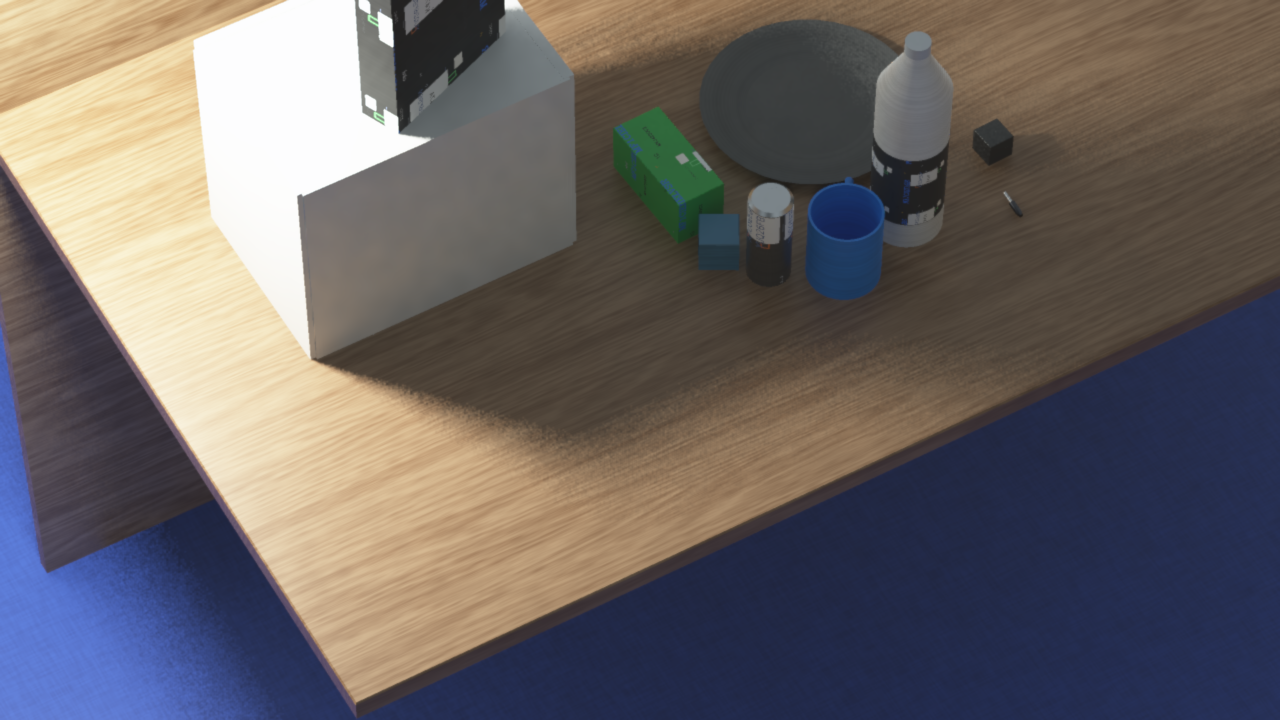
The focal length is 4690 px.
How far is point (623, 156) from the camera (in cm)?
553.6
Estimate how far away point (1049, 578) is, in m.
6.338
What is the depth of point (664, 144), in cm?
550.8
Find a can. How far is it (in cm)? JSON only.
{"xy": [769, 234], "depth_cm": 538.4}
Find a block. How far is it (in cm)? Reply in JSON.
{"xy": [992, 142], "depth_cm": 555.9}
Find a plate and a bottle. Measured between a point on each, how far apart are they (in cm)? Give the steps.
Plate: pixel (796, 100), depth ≈ 564.0 cm
Bottle: pixel (912, 143), depth ≈ 535.7 cm
Offset across the image ≈ 13.9 cm
Depth offset = 564.0 - 535.7 = 28.3 cm
Straight-line distance = sqrt(offset across the image^2 + depth offset^2) = sqrt(13.9^2 + 28.3^2) = 31.5 cm
